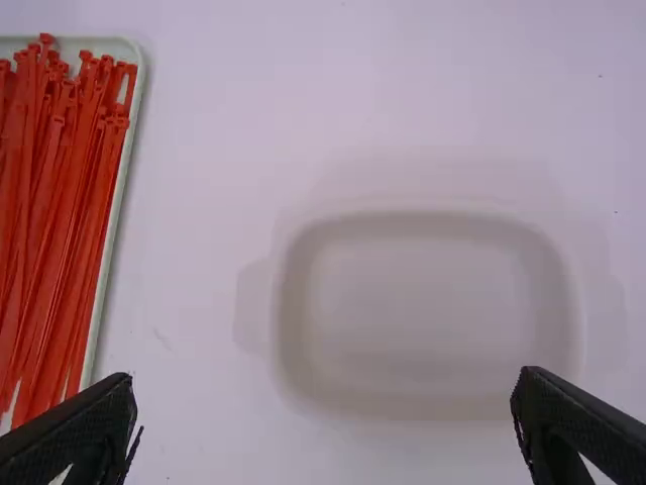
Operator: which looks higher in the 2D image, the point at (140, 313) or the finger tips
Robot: The point at (140, 313)
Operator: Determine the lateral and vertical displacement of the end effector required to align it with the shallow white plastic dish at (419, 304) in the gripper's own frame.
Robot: Right: 67 millimeters, down: 89 millimeters
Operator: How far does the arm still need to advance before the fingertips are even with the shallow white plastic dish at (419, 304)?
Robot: About 169 millimeters
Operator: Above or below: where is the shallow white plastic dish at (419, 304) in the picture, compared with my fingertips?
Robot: Above
